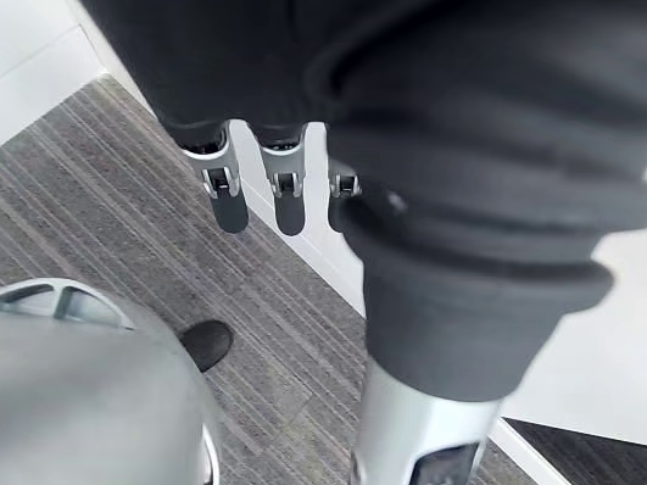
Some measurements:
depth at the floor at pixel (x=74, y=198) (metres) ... 0.613
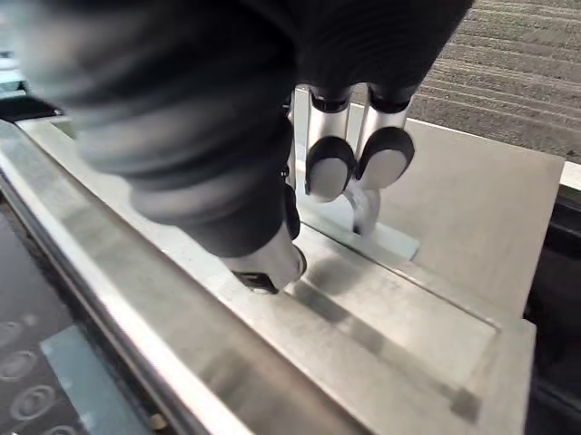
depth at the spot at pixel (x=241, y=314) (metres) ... 0.097
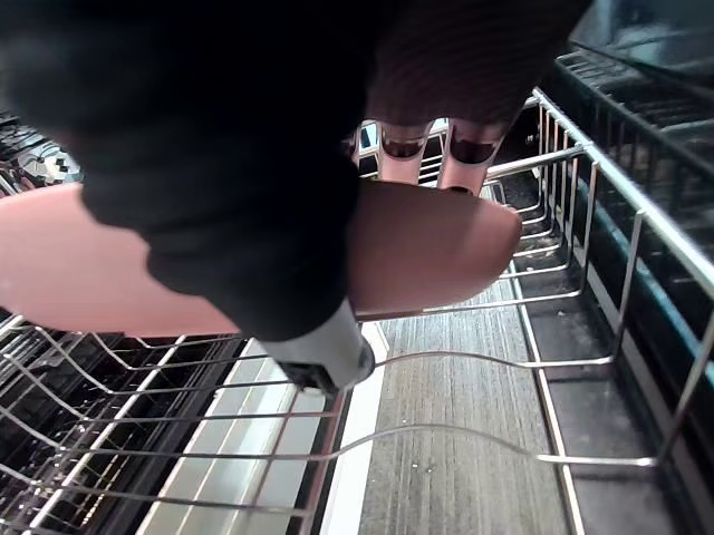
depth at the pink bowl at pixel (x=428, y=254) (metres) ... 0.092
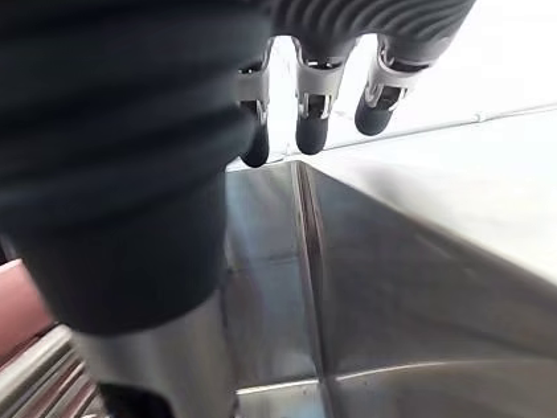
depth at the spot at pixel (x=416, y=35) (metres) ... 0.092
